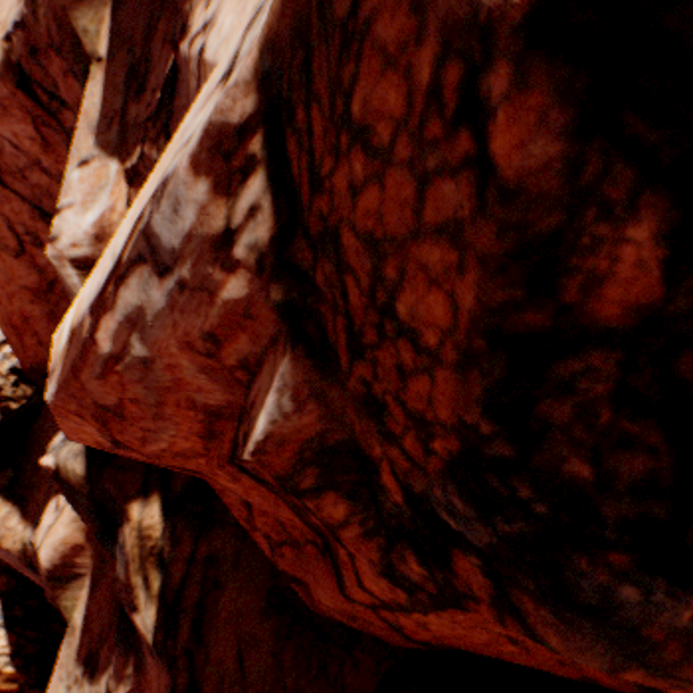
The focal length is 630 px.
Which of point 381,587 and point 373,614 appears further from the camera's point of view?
point 373,614

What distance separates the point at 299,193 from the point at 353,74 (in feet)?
5.02

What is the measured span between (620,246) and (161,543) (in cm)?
1312

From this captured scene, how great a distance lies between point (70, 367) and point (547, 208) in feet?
21.9

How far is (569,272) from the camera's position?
11.1 ft

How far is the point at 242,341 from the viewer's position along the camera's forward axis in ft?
21.8

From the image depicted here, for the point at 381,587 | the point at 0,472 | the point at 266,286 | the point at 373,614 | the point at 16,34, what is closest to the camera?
the point at 266,286

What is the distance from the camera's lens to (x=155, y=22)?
46.3ft

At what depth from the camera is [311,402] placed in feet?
19.6

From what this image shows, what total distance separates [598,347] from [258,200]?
368 centimetres

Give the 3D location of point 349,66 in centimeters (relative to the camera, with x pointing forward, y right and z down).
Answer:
(427, 7, -169)

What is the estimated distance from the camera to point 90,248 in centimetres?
1415

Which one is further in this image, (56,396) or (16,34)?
(16,34)

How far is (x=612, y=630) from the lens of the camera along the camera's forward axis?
153 inches

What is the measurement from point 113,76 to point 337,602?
11704 millimetres

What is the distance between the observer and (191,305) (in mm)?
6834

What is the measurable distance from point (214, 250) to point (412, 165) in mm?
3241

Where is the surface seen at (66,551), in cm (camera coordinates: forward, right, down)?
(2062, -840, 644)

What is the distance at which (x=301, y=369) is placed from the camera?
5964 mm

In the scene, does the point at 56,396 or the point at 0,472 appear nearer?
the point at 56,396

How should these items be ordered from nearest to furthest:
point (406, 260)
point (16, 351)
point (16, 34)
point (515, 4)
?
point (515, 4) → point (406, 260) → point (16, 34) → point (16, 351)

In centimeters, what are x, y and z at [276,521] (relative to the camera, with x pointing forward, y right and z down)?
(1006, -106, 281)

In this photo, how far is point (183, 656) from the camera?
12.8 m
